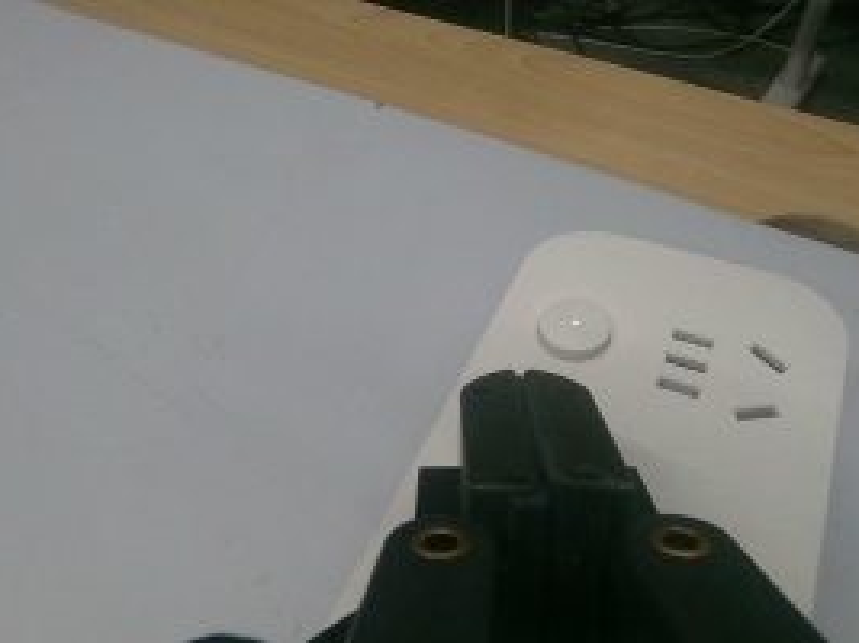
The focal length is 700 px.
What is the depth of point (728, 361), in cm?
13.3
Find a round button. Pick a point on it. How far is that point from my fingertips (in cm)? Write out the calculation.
Where the fingertips would meet: pixel (498, 426), depth: about 11.2 cm
Round button: pixel (574, 323), depth: about 13.9 cm
Ahead = object depth - fingertip depth = 13.9 - 11.2 = 2.7 cm
Right of the fingertips: about 1.7 cm
Down from the fingertips: about -1.9 cm
Distance = sqrt(ahead^2 + right^2 + down^2) = sqrt(2.7^2 + 1.7^2 + (-1.9)^2) = 3.7 cm
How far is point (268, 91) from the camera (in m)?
0.259
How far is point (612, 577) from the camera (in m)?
0.071
